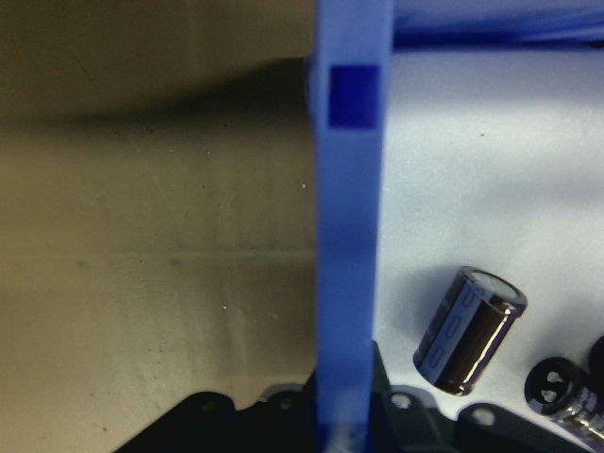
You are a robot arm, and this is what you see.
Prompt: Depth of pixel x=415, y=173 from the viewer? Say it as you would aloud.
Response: Twenty-three centimetres.

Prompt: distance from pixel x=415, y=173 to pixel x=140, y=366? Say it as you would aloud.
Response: Twenty-two centimetres.

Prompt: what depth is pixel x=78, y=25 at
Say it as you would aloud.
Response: Twenty-one centimetres.

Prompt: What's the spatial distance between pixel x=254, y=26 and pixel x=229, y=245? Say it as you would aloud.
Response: Twelve centimetres.

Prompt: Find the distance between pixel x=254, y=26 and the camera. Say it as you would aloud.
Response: Twenty-one centimetres.

